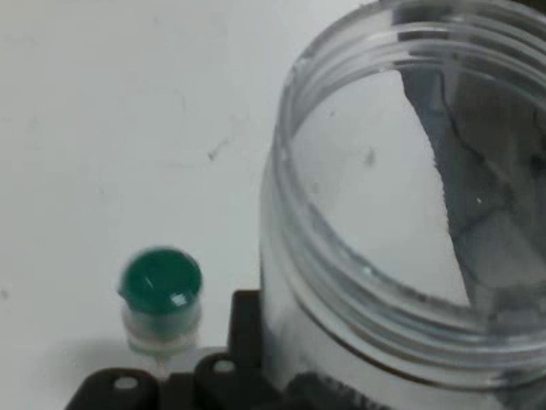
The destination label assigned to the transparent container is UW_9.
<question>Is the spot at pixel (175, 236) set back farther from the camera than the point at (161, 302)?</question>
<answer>Yes</answer>
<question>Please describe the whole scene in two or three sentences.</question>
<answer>A large, transparent, open jar with a threaded rim occupies the right side of the view, and a small container with a green top stands to its left. Both are seen against a white surface with a few faint marks. Black mechanical parts, likely belonging to the gripper, are visible along the bottom edge.</answer>
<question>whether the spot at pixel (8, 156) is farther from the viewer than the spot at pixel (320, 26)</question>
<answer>No</answer>
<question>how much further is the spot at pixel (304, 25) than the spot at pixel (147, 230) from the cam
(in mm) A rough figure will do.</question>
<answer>by 133 mm</answer>
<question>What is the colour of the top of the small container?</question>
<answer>Green</answer>
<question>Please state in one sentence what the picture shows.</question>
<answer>The picture shows an open, transparent jar with a threaded rim beside a small green-topped container on a white surface.</answer>
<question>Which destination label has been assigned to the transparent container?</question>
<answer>UW_9</answer>
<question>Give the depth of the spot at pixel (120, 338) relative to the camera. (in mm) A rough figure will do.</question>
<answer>Its depth is about 459 mm.</answer>
